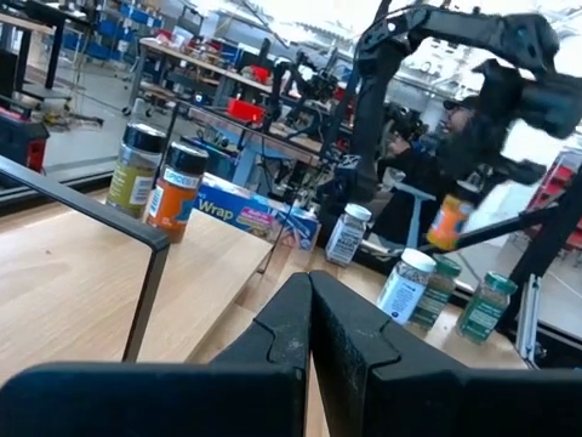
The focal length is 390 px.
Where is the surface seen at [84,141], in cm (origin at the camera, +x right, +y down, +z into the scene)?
(-166.1, -61.8, 304.9)

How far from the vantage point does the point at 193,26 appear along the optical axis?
3424mm

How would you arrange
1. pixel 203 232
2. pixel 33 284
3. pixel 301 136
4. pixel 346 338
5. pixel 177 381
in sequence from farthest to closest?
1. pixel 301 136
2. pixel 203 232
3. pixel 33 284
4. pixel 346 338
5. pixel 177 381

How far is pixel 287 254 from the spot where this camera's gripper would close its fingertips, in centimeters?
55.4

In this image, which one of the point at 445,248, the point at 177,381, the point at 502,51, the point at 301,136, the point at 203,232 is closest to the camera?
the point at 177,381

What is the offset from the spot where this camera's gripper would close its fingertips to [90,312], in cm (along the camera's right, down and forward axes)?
(-15.5, 5.1, 17.6)

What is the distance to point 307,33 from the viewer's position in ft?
10.95

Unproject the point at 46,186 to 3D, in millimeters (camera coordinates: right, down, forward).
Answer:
(-86, -11, 132)

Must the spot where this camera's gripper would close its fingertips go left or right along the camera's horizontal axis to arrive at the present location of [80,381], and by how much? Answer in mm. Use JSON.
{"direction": "left", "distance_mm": 22}

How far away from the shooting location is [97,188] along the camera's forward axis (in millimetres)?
606

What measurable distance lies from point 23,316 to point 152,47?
348.7 centimetres

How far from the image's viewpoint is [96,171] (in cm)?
62.4

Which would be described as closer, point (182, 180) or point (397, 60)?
point (182, 180)

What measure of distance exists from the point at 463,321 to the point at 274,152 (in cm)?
175.5

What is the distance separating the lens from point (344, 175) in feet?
2.39

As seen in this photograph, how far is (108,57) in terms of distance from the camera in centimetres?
361.7

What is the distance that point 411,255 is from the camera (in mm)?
549

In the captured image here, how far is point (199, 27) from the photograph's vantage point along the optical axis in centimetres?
341.7

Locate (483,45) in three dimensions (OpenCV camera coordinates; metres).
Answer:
(0.275, -0.248, 0.579)

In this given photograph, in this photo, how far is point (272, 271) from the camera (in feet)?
1.90

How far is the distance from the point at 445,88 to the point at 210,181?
327.7 centimetres

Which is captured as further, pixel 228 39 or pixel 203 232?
pixel 228 39

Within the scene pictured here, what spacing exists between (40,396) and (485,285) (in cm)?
67.8

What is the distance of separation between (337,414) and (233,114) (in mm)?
2449

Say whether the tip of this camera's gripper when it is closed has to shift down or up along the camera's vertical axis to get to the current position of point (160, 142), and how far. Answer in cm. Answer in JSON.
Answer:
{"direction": "up", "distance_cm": 10.4}

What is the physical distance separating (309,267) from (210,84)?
2.95 metres

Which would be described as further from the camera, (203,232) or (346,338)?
(203,232)
